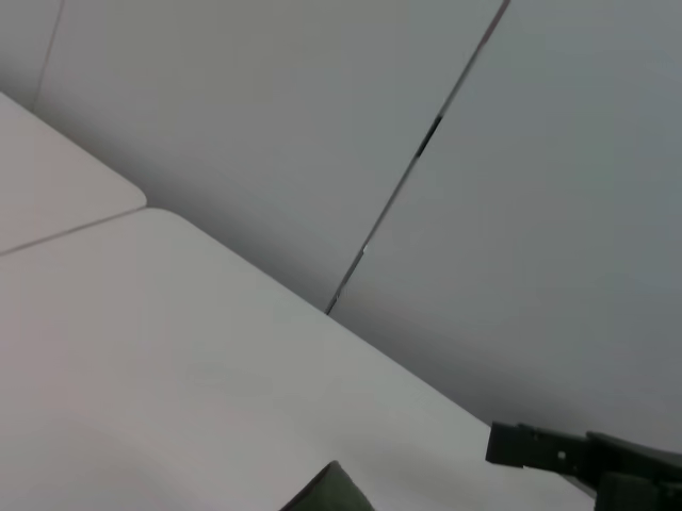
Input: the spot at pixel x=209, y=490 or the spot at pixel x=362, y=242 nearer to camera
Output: The spot at pixel x=209, y=490 is the nearer one.
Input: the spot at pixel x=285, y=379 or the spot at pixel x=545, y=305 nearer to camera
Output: The spot at pixel x=285, y=379 is the nearer one.
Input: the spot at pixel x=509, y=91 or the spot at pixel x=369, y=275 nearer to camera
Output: The spot at pixel x=509, y=91 is the nearer one.
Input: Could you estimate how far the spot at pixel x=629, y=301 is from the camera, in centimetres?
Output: Roughly 56.7 centimeters.
